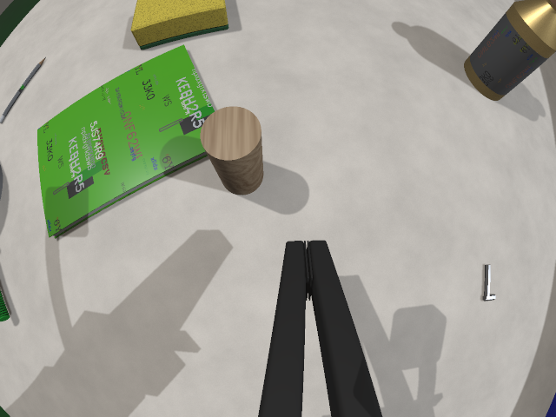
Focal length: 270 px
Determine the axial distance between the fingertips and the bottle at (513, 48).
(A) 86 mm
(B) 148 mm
(B)
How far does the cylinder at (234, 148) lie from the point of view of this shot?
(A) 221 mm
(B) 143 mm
(B)
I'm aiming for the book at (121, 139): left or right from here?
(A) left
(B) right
(A)
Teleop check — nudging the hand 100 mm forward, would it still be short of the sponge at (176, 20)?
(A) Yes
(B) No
(A)
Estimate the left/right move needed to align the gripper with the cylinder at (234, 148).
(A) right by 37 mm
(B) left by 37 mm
(B)
